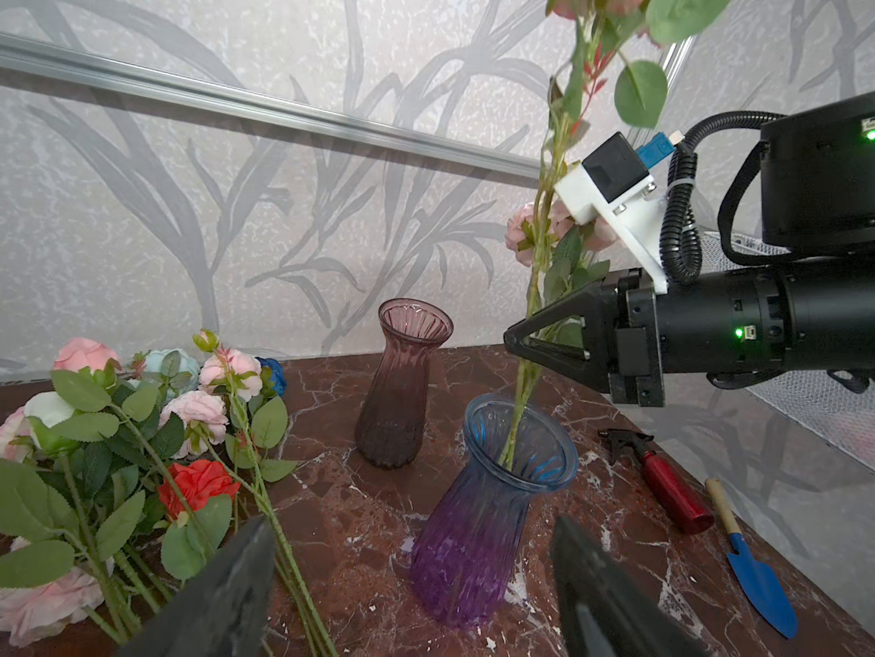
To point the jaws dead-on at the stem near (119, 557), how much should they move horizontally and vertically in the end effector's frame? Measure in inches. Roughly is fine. Left by 10 inches; down by 9 inches.
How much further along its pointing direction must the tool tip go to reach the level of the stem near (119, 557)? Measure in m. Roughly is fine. Around 0.15 meters.
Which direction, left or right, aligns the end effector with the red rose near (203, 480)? Left.
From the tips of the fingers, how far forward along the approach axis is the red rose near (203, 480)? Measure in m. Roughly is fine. Around 0.22 meters.
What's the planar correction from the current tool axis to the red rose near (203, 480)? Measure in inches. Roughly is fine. Left by 8 inches; down by 9 inches.
